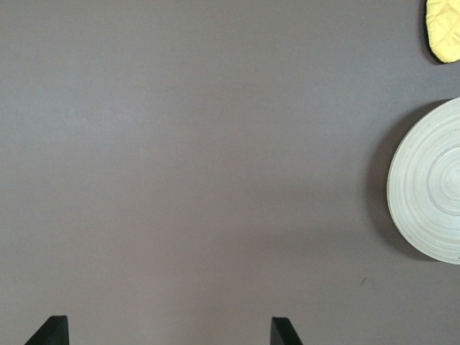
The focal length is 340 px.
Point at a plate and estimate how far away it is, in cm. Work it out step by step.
Location: (429, 182)
Endpoints: (429, 112), (429, 256)
Size in pixels = 256 - 112 = 144 px
Real size ~ 25.6 cm
Distance from the camera = focal length * real size / size in pixels = 340 * 25.6 / 144 = 60.4 cm
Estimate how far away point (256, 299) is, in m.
0.677
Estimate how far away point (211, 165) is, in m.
0.630
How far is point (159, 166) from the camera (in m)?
0.632
